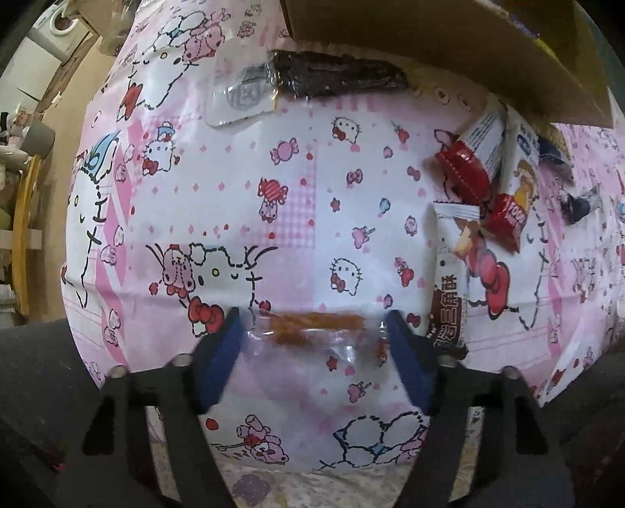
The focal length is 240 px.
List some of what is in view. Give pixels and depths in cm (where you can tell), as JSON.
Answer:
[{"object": "clear-wrapped orange snack", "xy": [316, 324]}, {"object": "brown-and-white wafer packet", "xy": [449, 281], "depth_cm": 10.8}, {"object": "cardboard box", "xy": [429, 43]}]

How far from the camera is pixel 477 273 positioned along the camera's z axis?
0.403 ft

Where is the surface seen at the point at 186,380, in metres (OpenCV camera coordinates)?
(-0.042, 0.043, 0.063)

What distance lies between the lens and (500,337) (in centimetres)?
11.7

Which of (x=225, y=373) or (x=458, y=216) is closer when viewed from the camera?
(x=225, y=373)

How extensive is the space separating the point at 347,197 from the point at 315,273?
0.139 feet

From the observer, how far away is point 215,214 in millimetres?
118

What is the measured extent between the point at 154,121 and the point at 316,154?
0.116m

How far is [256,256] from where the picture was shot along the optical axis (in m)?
0.119

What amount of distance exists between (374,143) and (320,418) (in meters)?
0.159

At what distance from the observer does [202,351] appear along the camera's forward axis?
7.8cm

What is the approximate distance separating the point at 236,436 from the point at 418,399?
11.4cm

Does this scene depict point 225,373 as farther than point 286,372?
No

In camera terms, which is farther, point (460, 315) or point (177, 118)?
point (177, 118)

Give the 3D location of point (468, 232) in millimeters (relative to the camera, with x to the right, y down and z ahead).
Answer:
(86, -10, 114)

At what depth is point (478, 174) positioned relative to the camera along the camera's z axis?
0.117m

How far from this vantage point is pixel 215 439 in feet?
0.361

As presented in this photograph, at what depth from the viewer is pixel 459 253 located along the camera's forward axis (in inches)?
4.38
